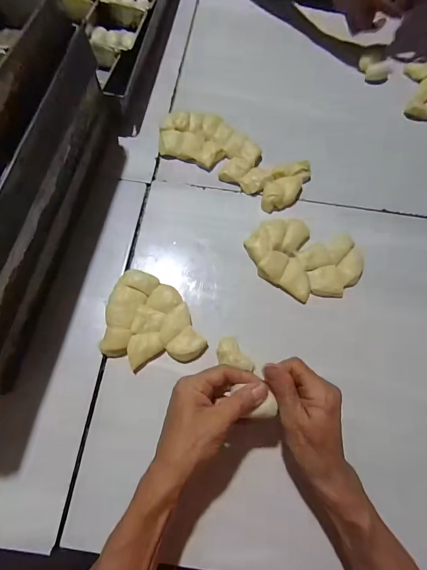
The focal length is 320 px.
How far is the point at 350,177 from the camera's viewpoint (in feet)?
2.285

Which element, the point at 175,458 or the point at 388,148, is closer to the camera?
the point at 175,458

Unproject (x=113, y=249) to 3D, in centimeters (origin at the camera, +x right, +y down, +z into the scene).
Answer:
(-14.8, -5.2, 47.7)

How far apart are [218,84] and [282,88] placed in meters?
0.151

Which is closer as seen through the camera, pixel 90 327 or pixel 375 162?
pixel 90 327

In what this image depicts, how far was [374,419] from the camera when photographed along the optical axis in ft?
2.000

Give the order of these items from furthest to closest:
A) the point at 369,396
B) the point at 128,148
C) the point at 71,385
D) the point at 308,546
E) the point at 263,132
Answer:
the point at 263,132
the point at 369,396
the point at 128,148
the point at 71,385
the point at 308,546

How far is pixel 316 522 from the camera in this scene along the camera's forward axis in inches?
14.50

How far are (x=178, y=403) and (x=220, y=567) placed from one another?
0.708 feet

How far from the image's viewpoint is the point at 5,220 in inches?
12.45

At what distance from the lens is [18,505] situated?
36.0 centimetres

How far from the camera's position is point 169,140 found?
53.6 centimetres

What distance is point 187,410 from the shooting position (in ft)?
0.995

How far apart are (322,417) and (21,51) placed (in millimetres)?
463

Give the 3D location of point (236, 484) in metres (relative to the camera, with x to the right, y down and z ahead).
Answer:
(0.028, 0.241, 0.388)

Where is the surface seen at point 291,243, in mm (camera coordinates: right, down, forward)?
(115, -61, 475)

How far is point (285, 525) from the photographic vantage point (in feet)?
1.229

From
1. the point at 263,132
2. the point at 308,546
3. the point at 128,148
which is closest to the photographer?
the point at 308,546

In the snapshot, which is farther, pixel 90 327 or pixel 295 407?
pixel 90 327

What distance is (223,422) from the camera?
305 millimetres

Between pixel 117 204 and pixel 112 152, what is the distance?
0.105 metres

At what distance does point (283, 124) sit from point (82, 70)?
1.600 ft

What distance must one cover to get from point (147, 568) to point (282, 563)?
6.93 inches
